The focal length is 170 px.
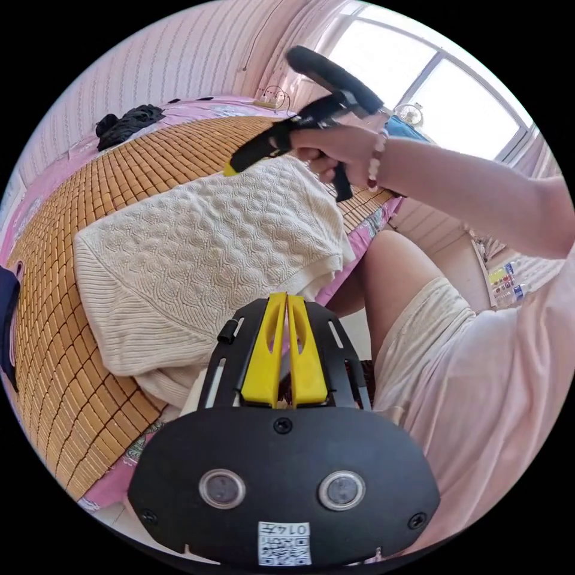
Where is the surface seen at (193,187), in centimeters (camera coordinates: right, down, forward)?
(-15.5, -16.8, 21.0)

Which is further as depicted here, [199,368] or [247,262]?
[247,262]

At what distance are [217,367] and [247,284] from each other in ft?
0.480

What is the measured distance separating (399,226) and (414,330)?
5.554 ft

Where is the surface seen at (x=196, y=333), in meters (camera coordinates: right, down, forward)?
(-0.104, 0.044, 0.166)

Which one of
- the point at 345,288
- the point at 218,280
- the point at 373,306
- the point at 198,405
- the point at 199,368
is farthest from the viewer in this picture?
the point at 345,288

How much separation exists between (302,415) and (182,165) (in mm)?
501

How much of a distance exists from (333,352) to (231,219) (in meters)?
0.231

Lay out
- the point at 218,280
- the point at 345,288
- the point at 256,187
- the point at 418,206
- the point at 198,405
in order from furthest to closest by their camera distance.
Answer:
the point at 418,206, the point at 345,288, the point at 256,187, the point at 218,280, the point at 198,405

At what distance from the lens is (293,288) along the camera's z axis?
0.234m

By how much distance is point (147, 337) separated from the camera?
139 mm

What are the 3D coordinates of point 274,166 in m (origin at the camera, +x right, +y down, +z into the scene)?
(-0.032, -0.254, 0.280)

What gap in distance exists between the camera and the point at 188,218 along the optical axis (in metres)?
0.195

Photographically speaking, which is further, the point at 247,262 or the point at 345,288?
the point at 345,288

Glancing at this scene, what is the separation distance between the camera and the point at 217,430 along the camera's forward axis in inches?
1.63

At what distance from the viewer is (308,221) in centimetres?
28.9

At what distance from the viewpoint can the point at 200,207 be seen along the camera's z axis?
207 mm

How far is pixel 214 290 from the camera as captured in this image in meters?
0.192

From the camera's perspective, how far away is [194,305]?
0.579ft

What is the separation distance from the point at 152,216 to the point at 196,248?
84mm

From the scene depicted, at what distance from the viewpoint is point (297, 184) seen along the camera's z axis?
0.290 meters

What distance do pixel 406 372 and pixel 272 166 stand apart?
416mm

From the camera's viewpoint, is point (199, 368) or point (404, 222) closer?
point (199, 368)
